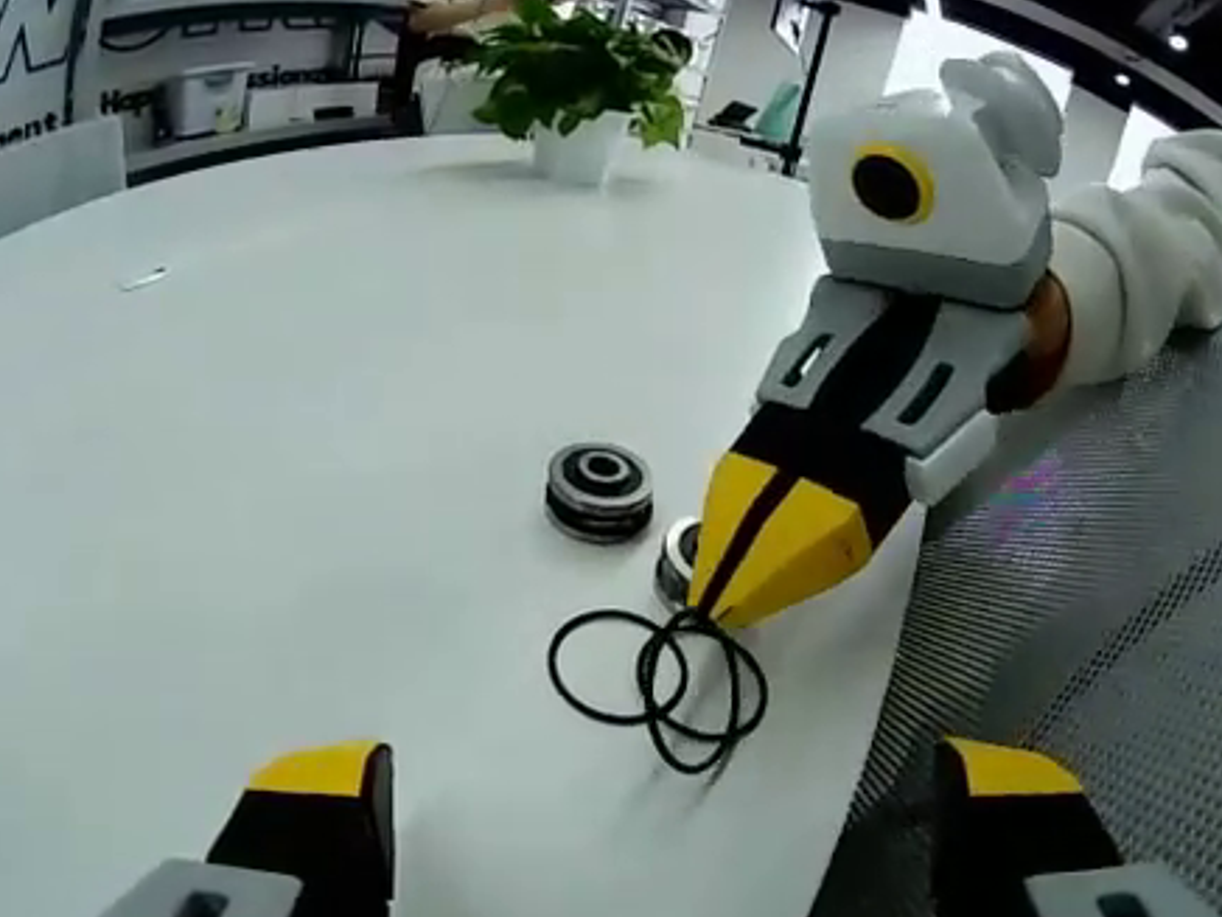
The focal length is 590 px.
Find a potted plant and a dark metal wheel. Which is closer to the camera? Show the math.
Potted plant: pixel (578, 77), depth ≈ 69.9 cm
Dark metal wheel: pixel (601, 489), depth ≈ 22.1 cm
Compare the depths: 22.1 < 69.9
Closer: dark metal wheel
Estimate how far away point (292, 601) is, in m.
0.165
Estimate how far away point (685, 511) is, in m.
0.252
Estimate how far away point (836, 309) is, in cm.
19.7
